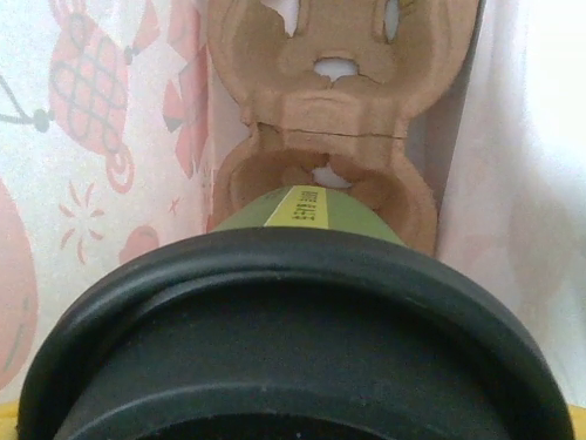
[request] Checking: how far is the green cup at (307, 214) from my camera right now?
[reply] 10.2 centimeters.
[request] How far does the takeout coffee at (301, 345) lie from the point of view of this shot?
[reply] 5.3 centimeters.
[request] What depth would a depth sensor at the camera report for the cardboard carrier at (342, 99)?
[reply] 19.8 centimeters.
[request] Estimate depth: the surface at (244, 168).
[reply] 21.7 centimeters.
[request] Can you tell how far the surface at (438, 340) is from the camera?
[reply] 6.2 centimeters.
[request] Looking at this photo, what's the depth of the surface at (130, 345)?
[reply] 6.1 centimeters.
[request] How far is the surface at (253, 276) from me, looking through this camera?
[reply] 6.0 centimeters.
